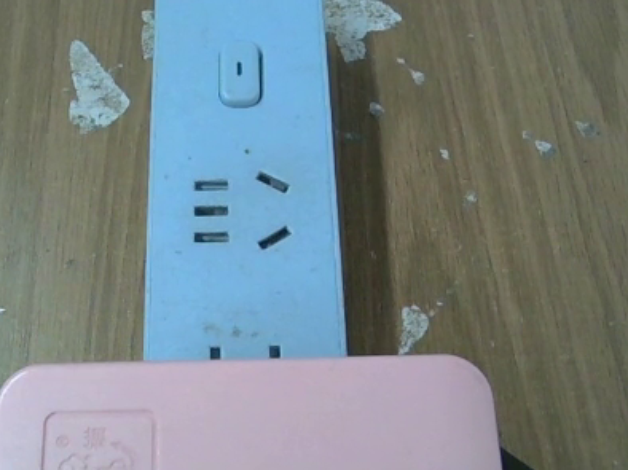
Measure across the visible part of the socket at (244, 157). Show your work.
Real size ≈ 4.4 cm
Edges: (150, 157), (333, 157)
Size in the image = 333 − 150 = 183 px
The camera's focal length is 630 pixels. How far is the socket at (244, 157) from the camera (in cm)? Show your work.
Depth = focal length × real size / size in the image = 630 × 4.4 / 183 = 15.1 cm
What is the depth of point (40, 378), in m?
0.076
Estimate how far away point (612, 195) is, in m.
0.178
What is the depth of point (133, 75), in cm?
19.3
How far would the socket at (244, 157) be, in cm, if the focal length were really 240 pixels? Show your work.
Depth = focal length × real size / size in the image = 240 × 4.4 / 183 = 5.8 cm
